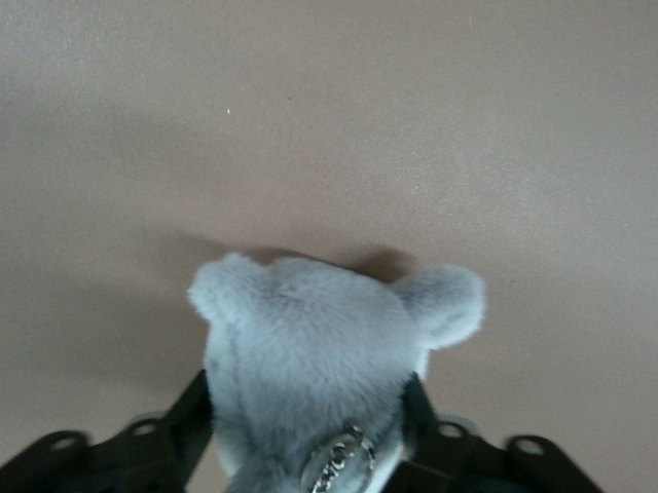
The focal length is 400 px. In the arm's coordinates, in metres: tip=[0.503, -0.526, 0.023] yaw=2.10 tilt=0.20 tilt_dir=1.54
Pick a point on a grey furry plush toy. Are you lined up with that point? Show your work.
Grey furry plush toy: pixel (319, 344)
Where the gripper would land: (307, 401)
Offset right in the image ≈ 0.002 m
Offset up in the image ≈ 0.036 m
Image right, in the arm's axes = (cos(yaw), sin(yaw)) = (cos(2.10), sin(2.10)) = (-0.505, 0.863)
Image up, in the arm's axes = (-sin(yaw), cos(yaw)) = (-0.863, -0.505)
Move = offset right × image right + offset up × image up = 0.002 × (-0.505, 0.863) + 0.036 × (-0.863, -0.505) = (-0.032, -0.016) m
Target = tip + move = (0.503, -0.526) + (-0.032, -0.016) = (0.471, -0.542) m
Length of the move = √((-0.032)² + (-0.016)²) = 0.036 m
Lined up (within 0.02 m)? 0.036 ≥ 0.02, so no
